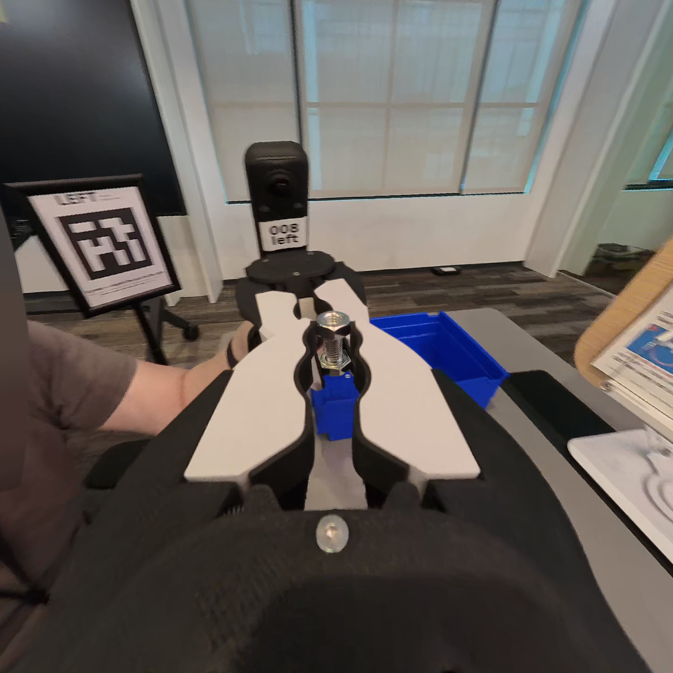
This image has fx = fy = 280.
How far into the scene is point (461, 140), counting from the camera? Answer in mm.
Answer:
Roughly 2590 mm.
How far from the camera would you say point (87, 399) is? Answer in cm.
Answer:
About 36 cm from the camera.
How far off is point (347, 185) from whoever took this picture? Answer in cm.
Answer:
Around 267 cm.
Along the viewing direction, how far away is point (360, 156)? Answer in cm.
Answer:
The camera is 256 cm from point (360, 156).
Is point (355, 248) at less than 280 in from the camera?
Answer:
yes
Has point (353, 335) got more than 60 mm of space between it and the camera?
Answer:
yes
